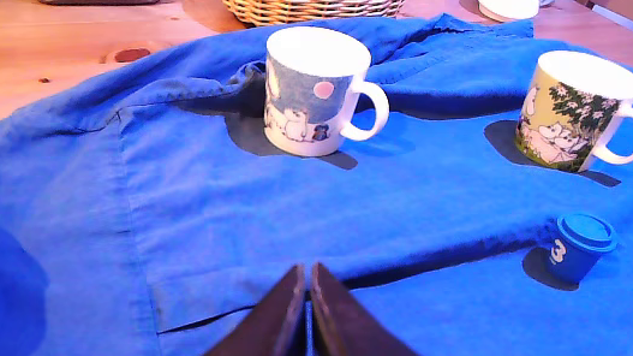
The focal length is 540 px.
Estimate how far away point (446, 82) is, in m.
0.52
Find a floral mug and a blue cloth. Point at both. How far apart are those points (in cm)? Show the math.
Floral mug: pixel (581, 95), depth ≈ 43.3 cm
Blue cloth: pixel (117, 221), depth ≈ 35.9 cm
Difference across the image ≈ 35.9 cm
Depth difference = 43.3 − 35.9 = 7.4 cm
Total distance = √(difference across the image² + depth difference²) = √(35.9² + 7.4²) = 36.7 cm
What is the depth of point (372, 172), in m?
0.44
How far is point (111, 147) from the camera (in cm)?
41.6
